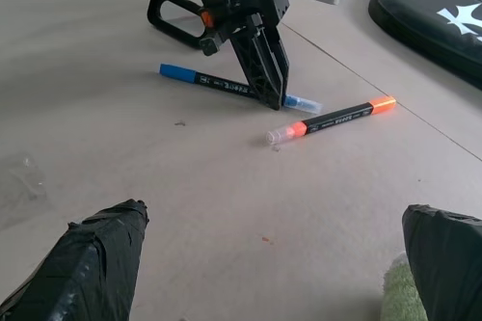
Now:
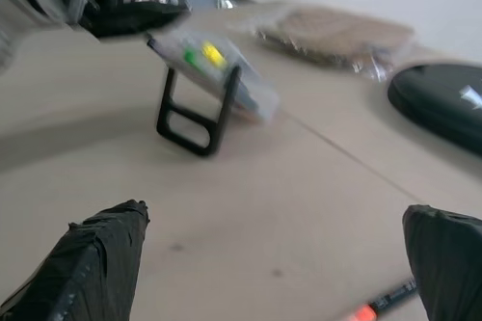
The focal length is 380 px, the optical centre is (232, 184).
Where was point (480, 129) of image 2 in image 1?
[451, 42]
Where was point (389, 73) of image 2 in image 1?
out of view
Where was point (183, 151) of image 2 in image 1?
[176, 42]
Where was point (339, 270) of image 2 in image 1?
[330, 149]
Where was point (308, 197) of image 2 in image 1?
[299, 90]
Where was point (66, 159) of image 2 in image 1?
[54, 40]
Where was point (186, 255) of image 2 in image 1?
[191, 131]
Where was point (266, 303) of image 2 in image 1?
[267, 171]
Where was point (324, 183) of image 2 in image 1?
[313, 80]
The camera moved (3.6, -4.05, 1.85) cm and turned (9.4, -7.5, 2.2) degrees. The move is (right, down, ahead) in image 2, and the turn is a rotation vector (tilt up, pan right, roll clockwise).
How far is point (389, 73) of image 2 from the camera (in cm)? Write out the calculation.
Match in image 1: out of view, so can't triangulate
Depth ≈ 48.5 cm
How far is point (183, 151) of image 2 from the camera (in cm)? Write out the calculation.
Match in image 1: (176, 42)
Lens distortion: small
Corrected for the turn = (176, 42) rotated by (-9.4, 7.5, -2.2) degrees = (224, 112)
Disparity in x = 224 − 183 = 41 px
Pixels from centre = 224 − 232 = -8 px
Depth = (focal length × move right − pixels from centre × move ahead) ÷ disparity = (380 × 3.6 − (-8) × 1.85) ÷ 41 = (1368 − (-14.8)) ÷ 41 = 1382.8 ÷ 41 = 33.7 cm
